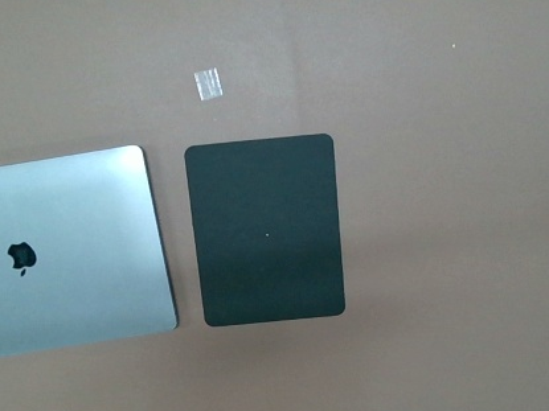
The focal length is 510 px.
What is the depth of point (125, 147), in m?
0.555
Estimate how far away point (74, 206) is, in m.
0.557
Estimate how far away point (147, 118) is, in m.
0.551
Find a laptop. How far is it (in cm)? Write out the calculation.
Location: (29, 255)
Edge pixels: (8, 166), (37, 349)
Size in pixels = √((37 − 8)² + (349 − 166)²) = 185 px
Actual size ≈ 20.9 cm
Depth = focal length × actual size ÷ size in pixels = 510 × 20.9 ÷ 185 = 57.6 cm
